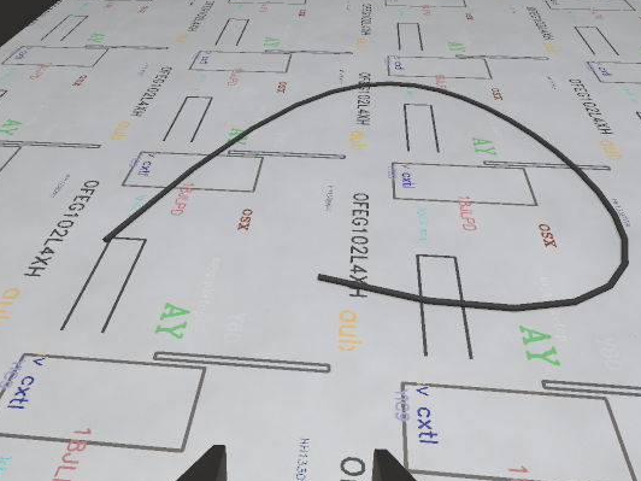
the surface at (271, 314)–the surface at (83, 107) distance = 31.4 cm
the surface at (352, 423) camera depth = 26.1 cm
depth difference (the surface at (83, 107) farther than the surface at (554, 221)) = 11.9 cm
